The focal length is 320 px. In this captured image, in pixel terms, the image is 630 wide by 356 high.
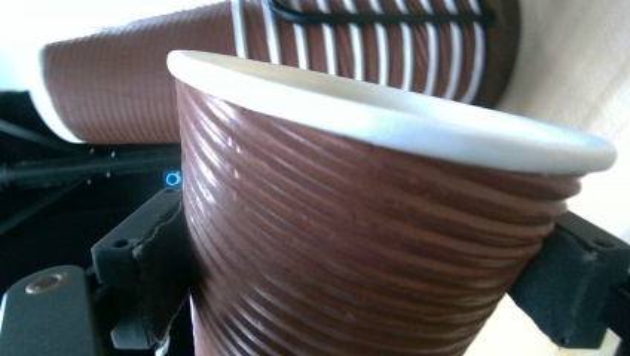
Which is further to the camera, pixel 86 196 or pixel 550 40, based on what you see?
pixel 86 196

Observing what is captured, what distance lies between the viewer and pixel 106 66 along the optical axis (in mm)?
166

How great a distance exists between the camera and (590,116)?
137 millimetres

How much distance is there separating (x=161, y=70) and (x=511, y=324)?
0.255 meters

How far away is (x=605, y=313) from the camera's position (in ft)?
0.209

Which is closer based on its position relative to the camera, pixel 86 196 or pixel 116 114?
pixel 116 114

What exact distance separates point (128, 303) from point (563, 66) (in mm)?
189

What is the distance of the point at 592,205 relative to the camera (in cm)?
14.1

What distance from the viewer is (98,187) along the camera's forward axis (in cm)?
129.4

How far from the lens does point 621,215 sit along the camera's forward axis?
0.129 m

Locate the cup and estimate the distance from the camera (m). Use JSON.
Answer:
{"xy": [357, 245], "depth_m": 0.046}

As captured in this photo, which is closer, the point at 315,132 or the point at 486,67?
the point at 315,132

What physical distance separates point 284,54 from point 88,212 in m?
1.354

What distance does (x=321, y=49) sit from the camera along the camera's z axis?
164mm

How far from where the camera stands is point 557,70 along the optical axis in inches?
5.94

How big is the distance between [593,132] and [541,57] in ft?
0.154

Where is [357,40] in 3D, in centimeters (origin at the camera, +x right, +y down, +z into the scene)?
(2.2, -7.0, 16.5)

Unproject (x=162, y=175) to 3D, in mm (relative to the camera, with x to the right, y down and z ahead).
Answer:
(-640, -8, 1359)
